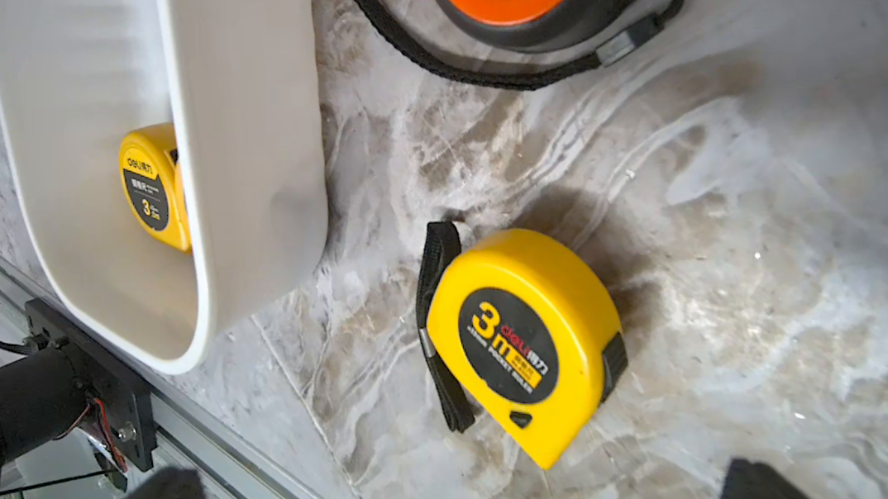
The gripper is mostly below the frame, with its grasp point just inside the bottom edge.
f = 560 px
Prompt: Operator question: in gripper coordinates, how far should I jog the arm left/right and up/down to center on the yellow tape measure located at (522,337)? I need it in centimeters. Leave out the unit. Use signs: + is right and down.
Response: (1.5, 2.0)

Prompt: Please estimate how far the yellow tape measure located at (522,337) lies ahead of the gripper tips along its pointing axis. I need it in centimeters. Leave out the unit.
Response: 5.9

